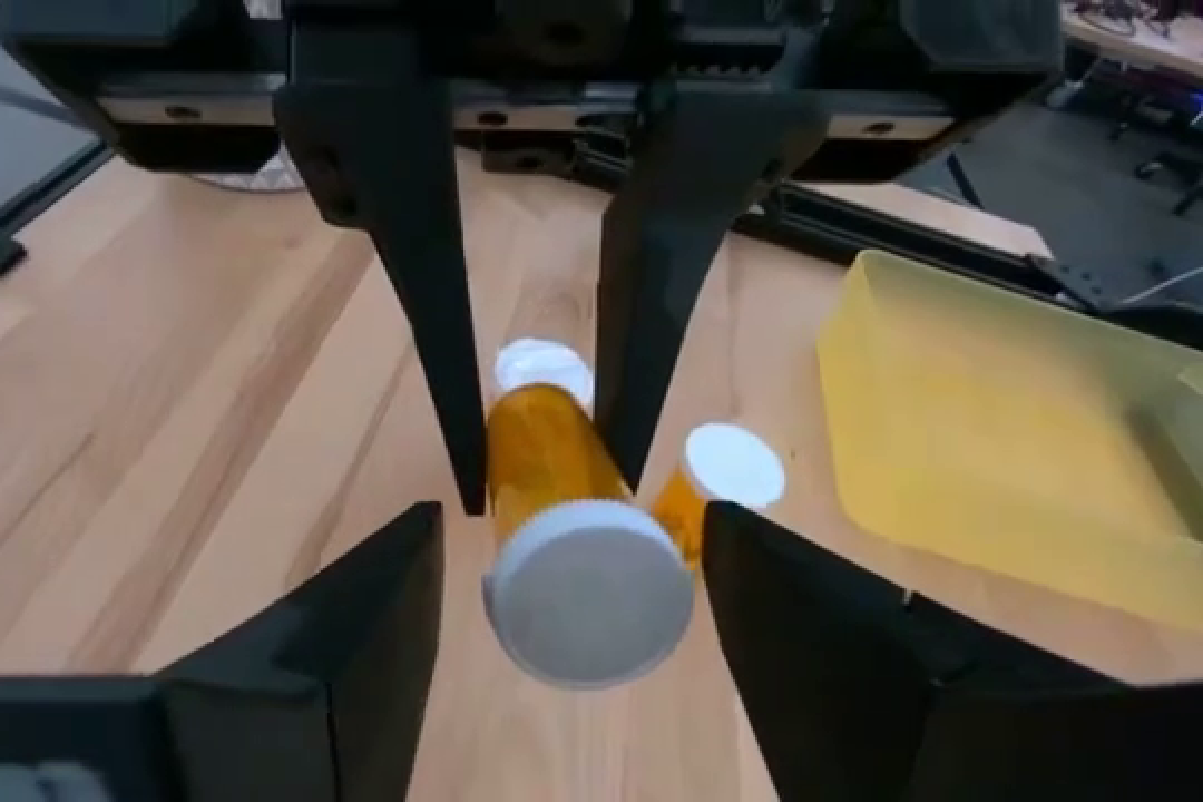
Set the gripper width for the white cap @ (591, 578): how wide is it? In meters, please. 0.025
